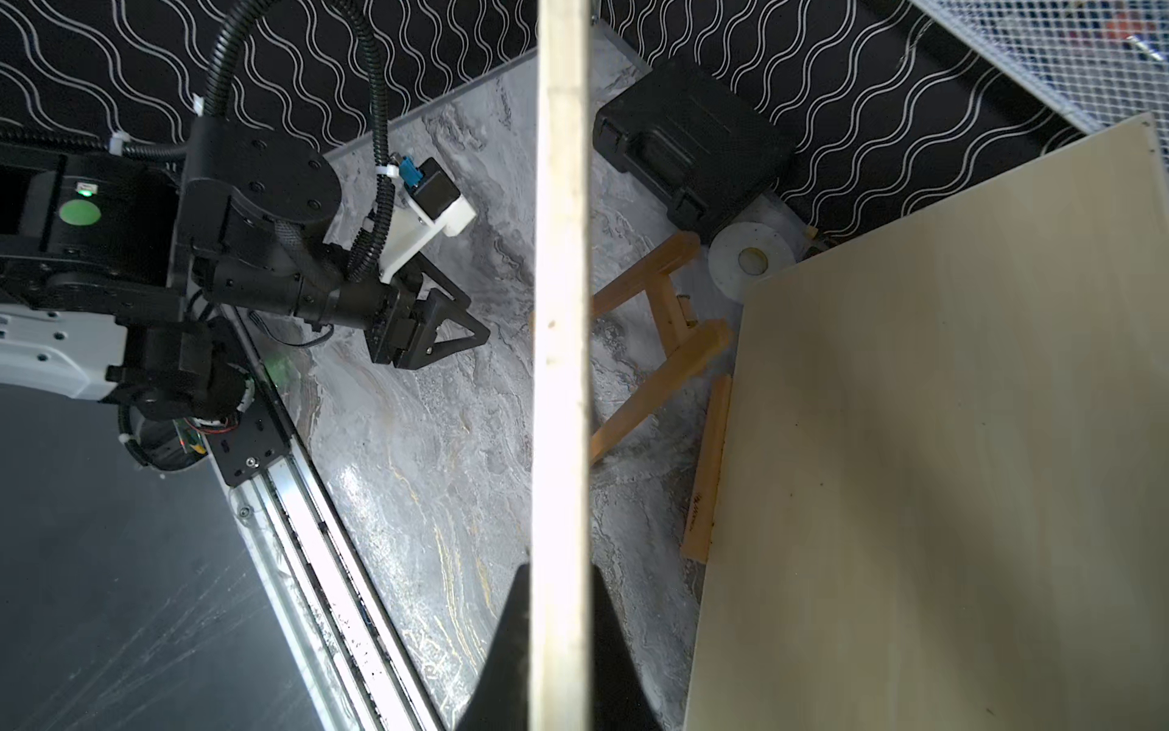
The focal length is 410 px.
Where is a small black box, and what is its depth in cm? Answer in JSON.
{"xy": [679, 133], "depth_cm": 57.1}
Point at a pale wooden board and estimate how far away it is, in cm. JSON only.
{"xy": [939, 567], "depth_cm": 25.7}
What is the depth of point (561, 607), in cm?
6.1
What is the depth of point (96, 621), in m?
0.411
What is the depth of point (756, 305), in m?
0.486
